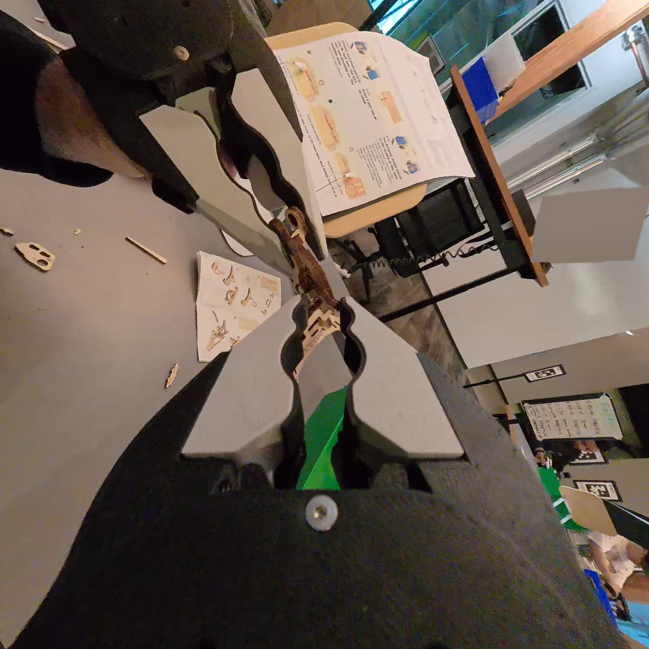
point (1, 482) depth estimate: 21.7 centimeters
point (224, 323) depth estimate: 43.1 centimeters
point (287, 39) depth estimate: 45.0 centimeters
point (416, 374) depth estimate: 8.5 centimeters
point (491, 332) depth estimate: 439.8 centimeters
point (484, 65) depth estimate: 131.1 centimeters
